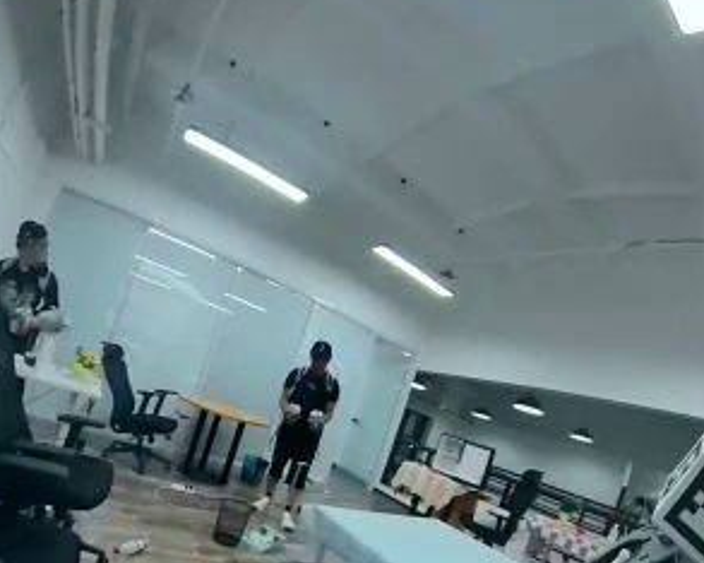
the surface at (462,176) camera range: 384 cm
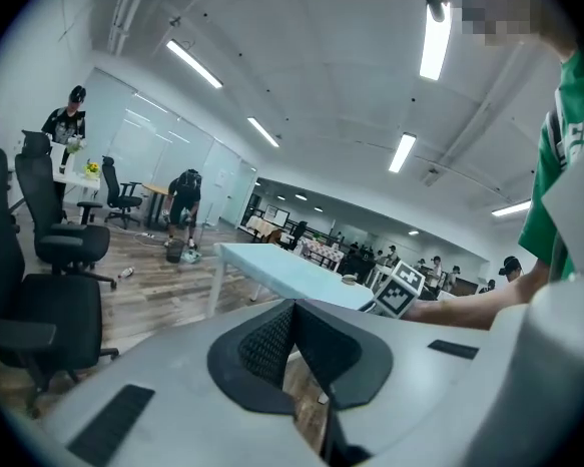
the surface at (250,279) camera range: 227 cm
